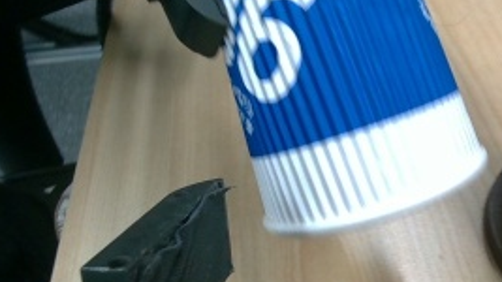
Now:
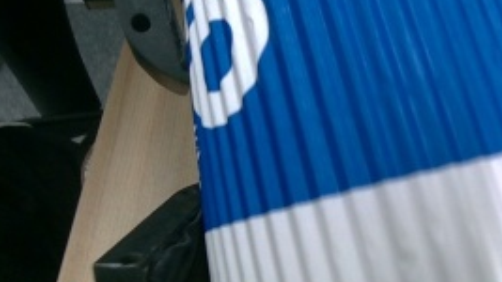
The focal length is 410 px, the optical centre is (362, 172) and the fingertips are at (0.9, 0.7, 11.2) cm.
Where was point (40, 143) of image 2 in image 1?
[14, 195]
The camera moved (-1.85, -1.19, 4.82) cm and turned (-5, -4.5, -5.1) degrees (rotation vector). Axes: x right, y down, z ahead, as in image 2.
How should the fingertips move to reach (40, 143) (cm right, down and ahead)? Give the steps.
Match in image 1: (14, 195)
Lens distortion: small
Corrected for the turn = (14, 195) rotated by (5, 4.5, 5.1) degrees = (66, 131)
Shift in x = 66 - 40 = 26 px
Pixels from centre = 66 - 362 = -296 px
Depth = (focal length * move right - pixels from centre * move ahead) / shift = (410 * (-1.85) - (-296) * 4.82) / 26 = (-758.5 - (-1426.72)) / 26 = 668.22 / 26 = 25.7 cm
Right of the camera: about -20.4 cm
Down from the camera: about -1.8 cm
Offset = (right, down, depth) - fingertips = (-20.4, -1.8, 25.7) - (0.9, 0.7, 11.2) = (-21.3, -2.5, 14.5) cm
Would closing now pinch that exact spot? no
